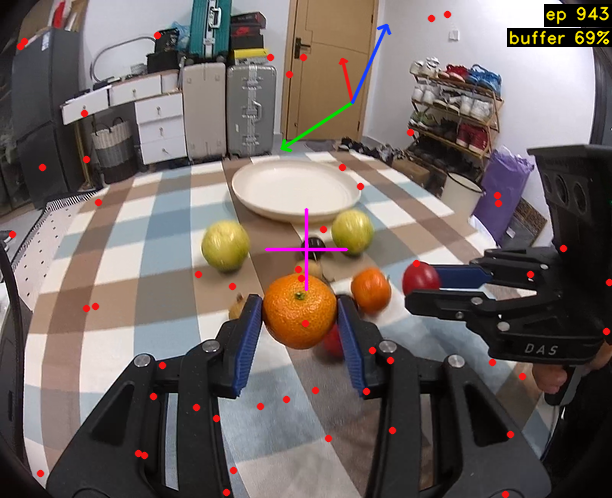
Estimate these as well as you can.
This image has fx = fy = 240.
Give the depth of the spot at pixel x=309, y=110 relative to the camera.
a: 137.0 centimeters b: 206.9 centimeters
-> b
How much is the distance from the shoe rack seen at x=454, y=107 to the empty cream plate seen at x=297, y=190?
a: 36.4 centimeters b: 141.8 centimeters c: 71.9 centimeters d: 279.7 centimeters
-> b
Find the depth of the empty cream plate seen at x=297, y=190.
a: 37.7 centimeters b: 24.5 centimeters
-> a
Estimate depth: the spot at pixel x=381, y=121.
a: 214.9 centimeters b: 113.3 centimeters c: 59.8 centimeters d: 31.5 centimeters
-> a
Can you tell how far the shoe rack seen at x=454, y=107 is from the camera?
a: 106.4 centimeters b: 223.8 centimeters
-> a
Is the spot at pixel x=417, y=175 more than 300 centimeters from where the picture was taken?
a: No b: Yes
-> a
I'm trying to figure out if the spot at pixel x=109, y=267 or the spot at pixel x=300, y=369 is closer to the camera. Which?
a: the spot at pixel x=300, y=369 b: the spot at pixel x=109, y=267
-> a
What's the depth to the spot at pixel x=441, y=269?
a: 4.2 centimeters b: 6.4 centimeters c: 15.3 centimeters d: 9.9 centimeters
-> c
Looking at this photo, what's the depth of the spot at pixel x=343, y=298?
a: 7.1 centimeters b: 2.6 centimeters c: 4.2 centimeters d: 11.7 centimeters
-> d
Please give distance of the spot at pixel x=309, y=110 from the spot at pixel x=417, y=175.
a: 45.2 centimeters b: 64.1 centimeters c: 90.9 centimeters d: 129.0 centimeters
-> d
